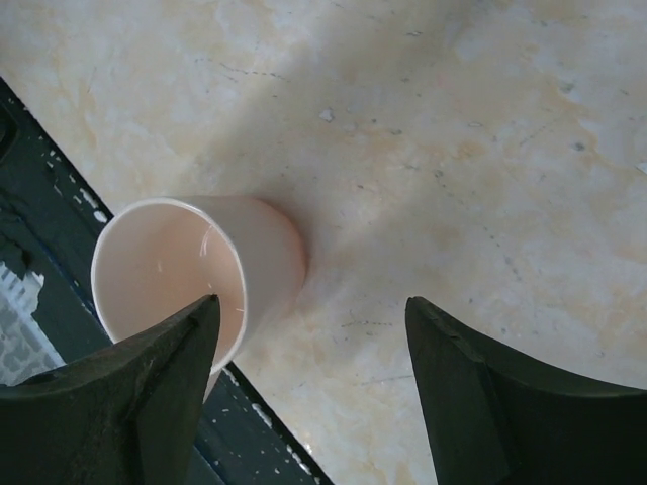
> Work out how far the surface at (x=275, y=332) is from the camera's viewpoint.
Around 10.5 in
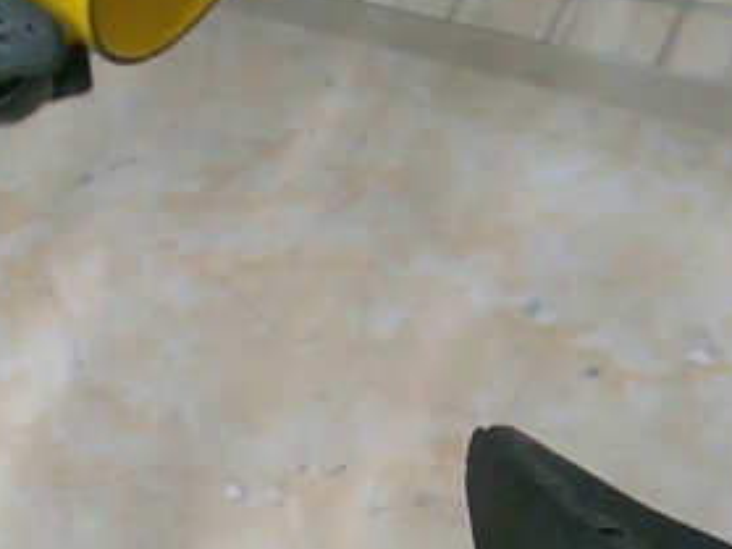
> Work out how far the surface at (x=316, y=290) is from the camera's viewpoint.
Around 16.0 in
